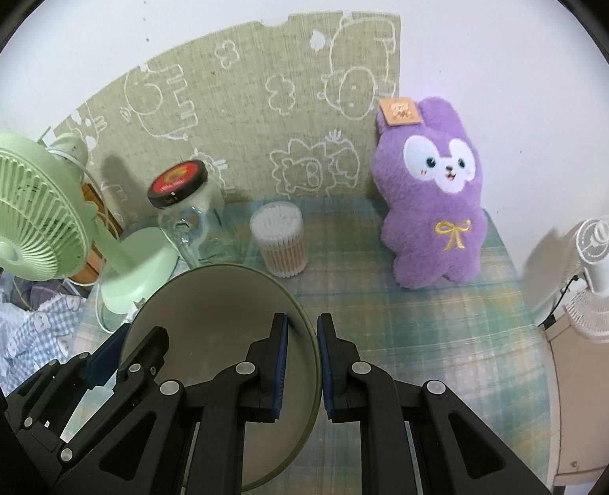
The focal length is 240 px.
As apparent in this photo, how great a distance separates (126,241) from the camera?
0.36 m

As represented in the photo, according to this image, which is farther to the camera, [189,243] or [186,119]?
[186,119]

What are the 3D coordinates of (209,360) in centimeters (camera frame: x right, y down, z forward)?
(-6.1, 7.2, 13.6)

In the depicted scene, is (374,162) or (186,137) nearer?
(374,162)

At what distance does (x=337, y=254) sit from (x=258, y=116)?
20.5cm

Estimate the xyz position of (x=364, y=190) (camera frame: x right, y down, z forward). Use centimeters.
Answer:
(9.0, -8.6, 35.3)

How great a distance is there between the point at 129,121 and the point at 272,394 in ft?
1.31

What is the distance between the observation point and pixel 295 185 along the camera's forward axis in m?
0.35

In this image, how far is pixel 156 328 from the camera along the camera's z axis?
12.2 cm

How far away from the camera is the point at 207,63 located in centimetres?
21.5

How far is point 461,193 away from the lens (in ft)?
0.68

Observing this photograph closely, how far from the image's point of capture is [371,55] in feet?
0.67

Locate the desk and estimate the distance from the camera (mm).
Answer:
[422,324], 229 mm

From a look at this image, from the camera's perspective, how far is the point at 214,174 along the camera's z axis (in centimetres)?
34.4

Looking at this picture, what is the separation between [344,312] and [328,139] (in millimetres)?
216

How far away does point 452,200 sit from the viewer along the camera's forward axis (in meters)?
0.21

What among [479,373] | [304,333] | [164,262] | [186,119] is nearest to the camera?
[304,333]

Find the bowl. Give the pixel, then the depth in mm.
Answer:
[207, 304], 138 mm

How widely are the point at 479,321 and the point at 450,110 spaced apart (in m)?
0.25
